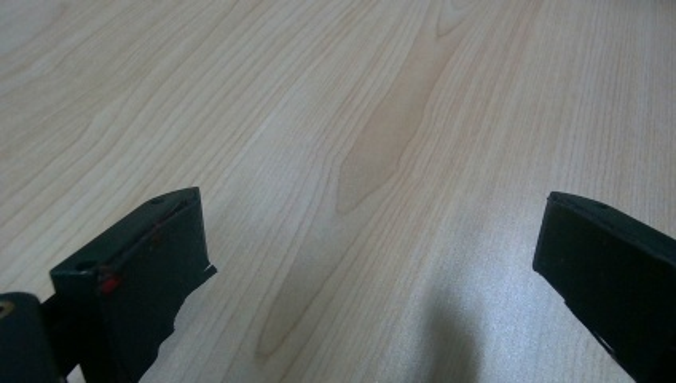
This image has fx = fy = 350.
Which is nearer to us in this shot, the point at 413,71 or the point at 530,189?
The point at 530,189.
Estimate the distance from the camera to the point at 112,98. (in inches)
7 in.
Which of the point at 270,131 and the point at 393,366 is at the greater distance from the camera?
The point at 270,131.
